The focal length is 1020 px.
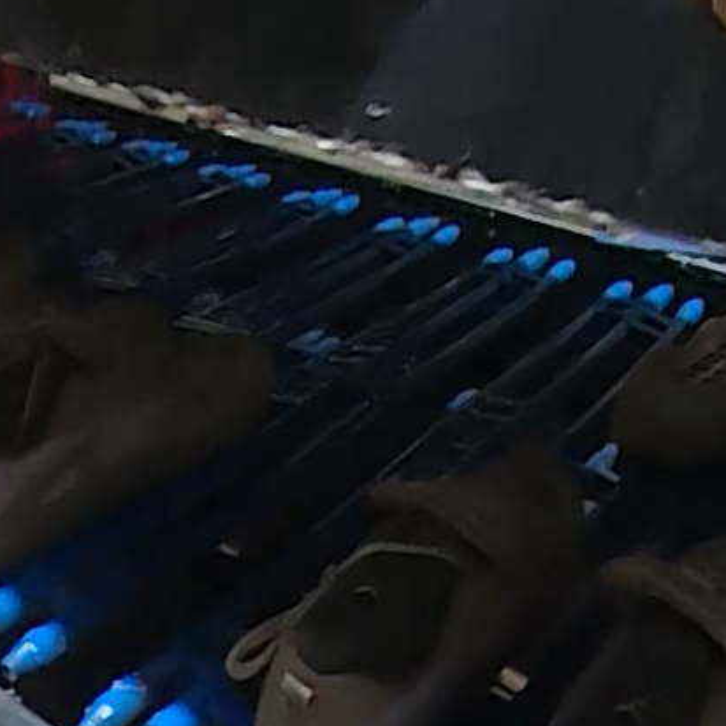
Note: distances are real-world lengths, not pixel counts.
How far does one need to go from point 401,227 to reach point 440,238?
43 mm

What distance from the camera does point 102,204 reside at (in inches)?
42.40

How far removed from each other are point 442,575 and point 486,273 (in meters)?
0.592

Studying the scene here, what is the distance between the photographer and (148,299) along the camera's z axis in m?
0.918

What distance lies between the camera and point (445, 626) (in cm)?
47.9

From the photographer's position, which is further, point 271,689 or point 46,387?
point 46,387

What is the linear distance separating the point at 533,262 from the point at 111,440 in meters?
0.534

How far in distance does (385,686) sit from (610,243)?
659 millimetres

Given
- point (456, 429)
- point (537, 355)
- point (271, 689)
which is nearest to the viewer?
point (271, 689)

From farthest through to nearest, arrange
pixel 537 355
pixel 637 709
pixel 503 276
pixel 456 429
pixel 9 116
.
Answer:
pixel 9 116 > pixel 503 276 > pixel 537 355 > pixel 456 429 > pixel 637 709

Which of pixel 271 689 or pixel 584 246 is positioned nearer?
pixel 271 689

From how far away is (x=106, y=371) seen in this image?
71.5 cm

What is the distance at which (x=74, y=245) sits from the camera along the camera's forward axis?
1108 mm

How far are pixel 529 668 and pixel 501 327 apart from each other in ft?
1.390

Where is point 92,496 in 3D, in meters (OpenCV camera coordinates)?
(-0.174, 0.086, 0.648)

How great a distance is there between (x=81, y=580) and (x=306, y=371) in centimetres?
27.5

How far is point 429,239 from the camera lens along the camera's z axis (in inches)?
44.00

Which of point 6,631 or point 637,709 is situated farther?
point 6,631

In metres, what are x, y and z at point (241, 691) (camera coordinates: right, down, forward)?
(-0.067, 0.182, 0.557)

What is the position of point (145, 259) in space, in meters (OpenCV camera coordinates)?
(-0.233, -0.111, 1.090)

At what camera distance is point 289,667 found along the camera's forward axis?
466mm

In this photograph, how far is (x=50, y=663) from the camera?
0.590m

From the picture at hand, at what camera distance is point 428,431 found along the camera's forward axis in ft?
2.601
